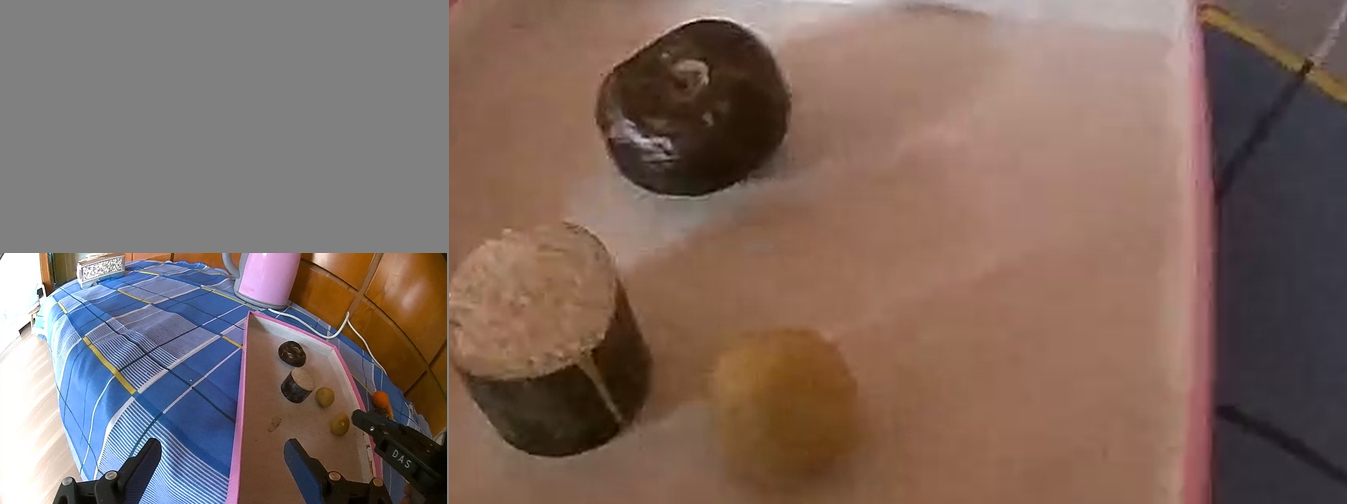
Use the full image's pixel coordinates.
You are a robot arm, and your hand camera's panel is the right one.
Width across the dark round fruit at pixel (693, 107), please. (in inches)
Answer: 1.6 in.
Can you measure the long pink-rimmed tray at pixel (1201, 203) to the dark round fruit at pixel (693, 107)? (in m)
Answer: 0.103 m.
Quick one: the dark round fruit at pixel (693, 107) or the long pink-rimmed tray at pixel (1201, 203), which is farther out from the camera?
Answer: The dark round fruit.
